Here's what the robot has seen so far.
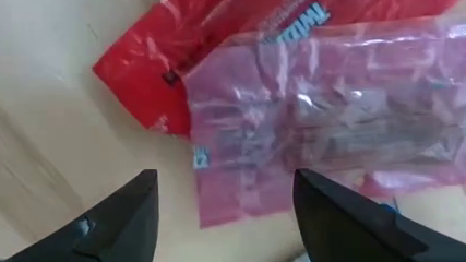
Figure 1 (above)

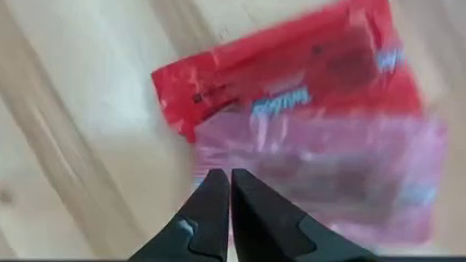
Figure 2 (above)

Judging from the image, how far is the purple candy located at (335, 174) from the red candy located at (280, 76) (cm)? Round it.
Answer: Just about 5 cm.
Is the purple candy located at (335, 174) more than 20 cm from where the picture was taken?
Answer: No
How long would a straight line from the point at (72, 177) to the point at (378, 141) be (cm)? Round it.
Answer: Approximately 14 cm.
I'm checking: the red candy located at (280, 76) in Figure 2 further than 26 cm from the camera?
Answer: No
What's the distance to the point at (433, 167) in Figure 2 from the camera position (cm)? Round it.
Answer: That's 17 cm.
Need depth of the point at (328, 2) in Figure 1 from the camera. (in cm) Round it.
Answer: Maybe 11 cm.
